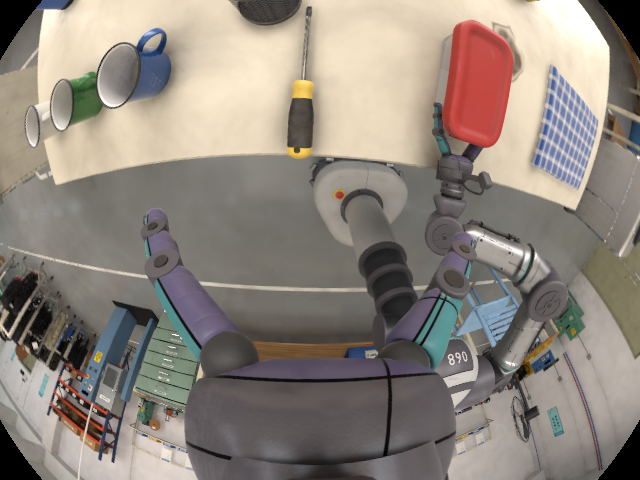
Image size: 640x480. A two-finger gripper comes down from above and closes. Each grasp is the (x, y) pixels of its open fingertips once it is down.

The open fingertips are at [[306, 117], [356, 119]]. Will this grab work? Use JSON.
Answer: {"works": false, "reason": "finger_hits_object"}

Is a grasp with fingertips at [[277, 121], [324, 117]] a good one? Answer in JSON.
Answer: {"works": true}

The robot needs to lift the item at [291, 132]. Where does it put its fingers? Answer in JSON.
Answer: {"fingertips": [[281, 117], [321, 119]]}

